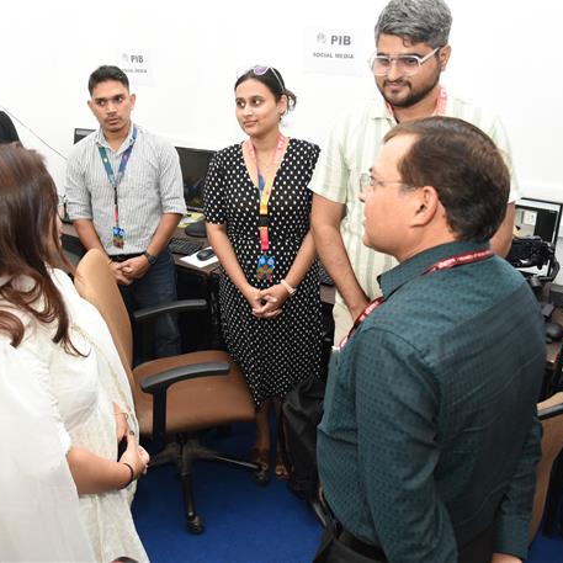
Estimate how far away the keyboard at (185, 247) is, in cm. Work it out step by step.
Opposite edges: (168, 245), (205, 246)
True size: about 19.4 cm
Apparent size = sqrt((205 - 168)^2 + (246 - 245)^2) = 37 px
Focal length: about 590 px
Distance from the camera = focal length * true size / apparent size = 590 * 19.4 / 37 = 309.4 cm
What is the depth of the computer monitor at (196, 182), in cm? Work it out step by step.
Opposite edges: (196, 148), (189, 208)
True size: about 35.3 cm
Apparent size = sqrt((196 - 189)^2 + (208 - 148)^2) = 60 px
Distance from the camera = focal length * true size / apparent size = 590 * 35.3 / 60 = 347.1 cm
